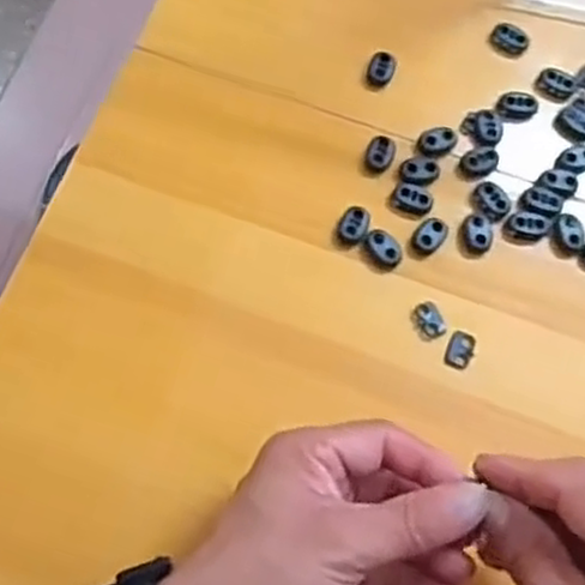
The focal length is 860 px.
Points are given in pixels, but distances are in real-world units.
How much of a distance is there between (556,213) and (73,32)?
2.699ft

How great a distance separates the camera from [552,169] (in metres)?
0.473

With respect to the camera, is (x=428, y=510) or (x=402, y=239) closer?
(x=428, y=510)

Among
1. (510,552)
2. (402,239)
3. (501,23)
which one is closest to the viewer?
(510,552)

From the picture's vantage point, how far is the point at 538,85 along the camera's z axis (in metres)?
0.492

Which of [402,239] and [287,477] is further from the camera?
[402,239]

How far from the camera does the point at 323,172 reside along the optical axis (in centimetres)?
46.7

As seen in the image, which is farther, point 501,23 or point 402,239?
point 501,23

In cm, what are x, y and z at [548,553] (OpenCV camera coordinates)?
(9.4, 9.5, 33.1)

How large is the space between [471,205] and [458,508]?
0.593 feet

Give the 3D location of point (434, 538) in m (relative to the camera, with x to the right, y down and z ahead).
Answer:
(0.054, 0.094, 0.340)

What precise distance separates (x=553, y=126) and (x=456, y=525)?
244mm

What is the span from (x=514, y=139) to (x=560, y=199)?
0.135ft

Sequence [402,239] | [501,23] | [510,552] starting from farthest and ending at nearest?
[501,23] → [402,239] → [510,552]

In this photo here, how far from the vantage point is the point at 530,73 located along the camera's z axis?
49.5 cm

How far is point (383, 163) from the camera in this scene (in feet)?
1.528

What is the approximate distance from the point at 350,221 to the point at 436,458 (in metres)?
0.143

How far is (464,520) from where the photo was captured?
0.341 meters

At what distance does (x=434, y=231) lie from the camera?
1.492ft

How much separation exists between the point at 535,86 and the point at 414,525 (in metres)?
0.273

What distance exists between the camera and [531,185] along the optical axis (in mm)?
468

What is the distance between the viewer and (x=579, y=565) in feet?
1.071

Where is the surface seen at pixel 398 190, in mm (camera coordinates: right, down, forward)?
(57, -55, 463)
